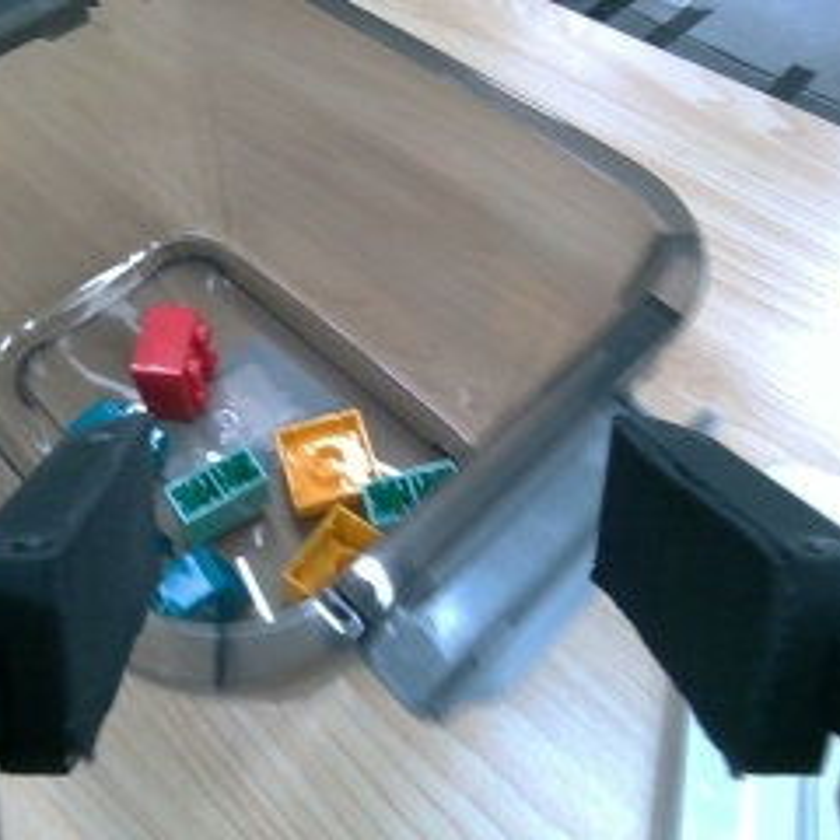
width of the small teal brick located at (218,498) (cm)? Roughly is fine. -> 2 cm.
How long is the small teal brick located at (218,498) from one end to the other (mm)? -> 33 mm.
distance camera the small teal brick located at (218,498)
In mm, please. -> 261 mm.
